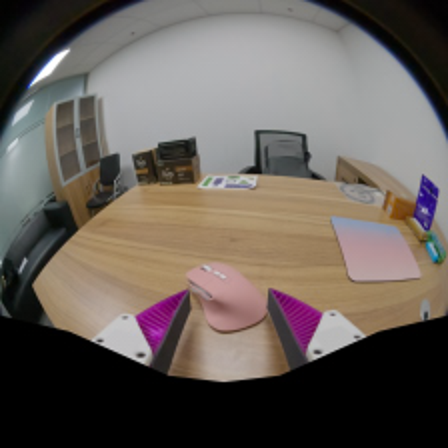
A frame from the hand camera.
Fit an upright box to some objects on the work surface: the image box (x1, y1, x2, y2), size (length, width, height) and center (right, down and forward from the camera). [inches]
1. pink computer mouse: [186, 262, 268, 332], [3.8, 2.7, 1.6], [0.1, 3.7, 8.4] in

